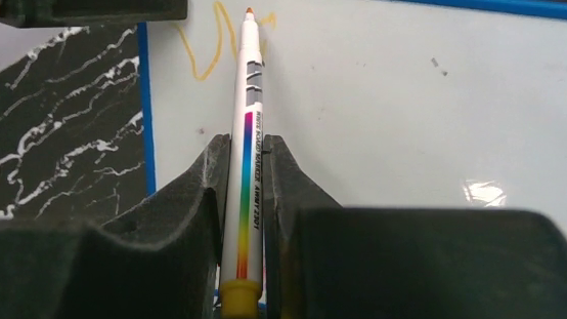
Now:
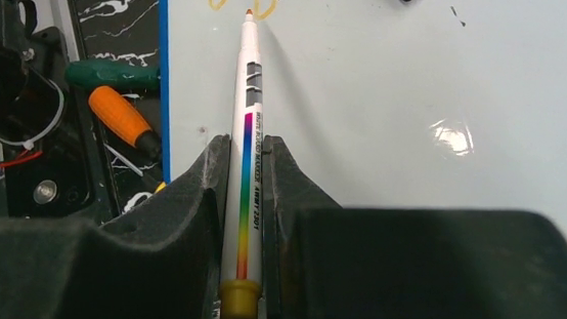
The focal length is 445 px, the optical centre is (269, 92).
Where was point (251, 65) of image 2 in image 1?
moved
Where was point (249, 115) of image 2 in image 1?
moved
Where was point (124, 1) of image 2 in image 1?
[6, 209]
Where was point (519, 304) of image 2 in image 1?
on the gripper
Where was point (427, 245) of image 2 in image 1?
on the gripper
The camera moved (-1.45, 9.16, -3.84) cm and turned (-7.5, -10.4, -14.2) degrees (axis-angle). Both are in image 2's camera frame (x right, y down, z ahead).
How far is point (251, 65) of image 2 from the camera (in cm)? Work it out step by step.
In image 1: it moved, so can't triangulate
Depth by eye ≈ 16.7 cm
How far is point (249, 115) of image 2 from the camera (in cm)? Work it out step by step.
In image 1: it moved, so can't triangulate
Depth by eye ≈ 14.5 cm
